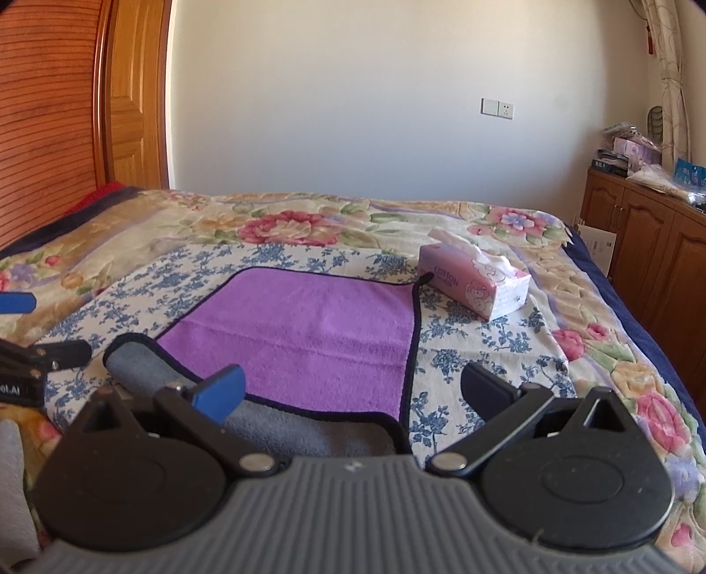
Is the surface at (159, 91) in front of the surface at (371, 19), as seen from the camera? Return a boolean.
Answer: False
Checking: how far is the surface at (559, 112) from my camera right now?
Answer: The surface at (559, 112) sits about 48.6 in away.
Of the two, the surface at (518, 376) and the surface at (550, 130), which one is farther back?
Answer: The surface at (550, 130), by depth.
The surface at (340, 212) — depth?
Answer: About 33.7 in from the camera.
